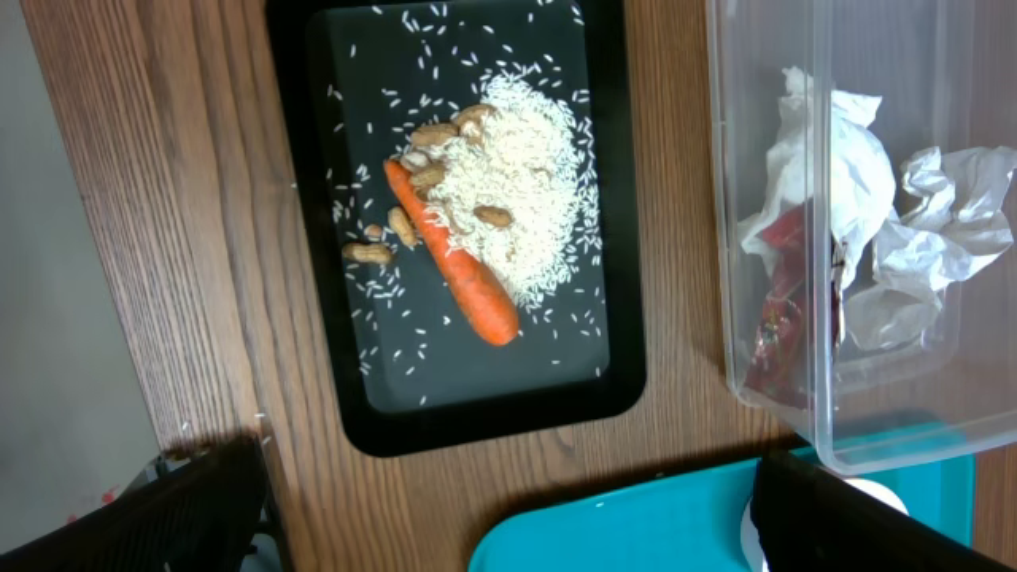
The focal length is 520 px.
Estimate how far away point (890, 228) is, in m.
0.332
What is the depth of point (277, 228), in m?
0.304
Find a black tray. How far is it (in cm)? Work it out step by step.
Location: (482, 391)
Opposite edges: (307, 229), (635, 206)
Size in the image = √((635 − 307)² + (229 − 206)²) = 329 px
Actual size ≈ 20.5 cm
Depth = focal length × actual size / size in the image = 520 × 20.5 / 329 = 32.4 cm
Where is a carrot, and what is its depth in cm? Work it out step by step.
Location: (485, 304)
Opposite edges: (390, 160), (510, 340)
Size in the image = √((510 − 390)² + (340 − 160)²) = 216 px
Actual size ≈ 12.8 cm
Depth = focal length × actual size / size in the image = 520 × 12.8 / 216 = 30.8 cm
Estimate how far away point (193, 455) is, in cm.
32.0
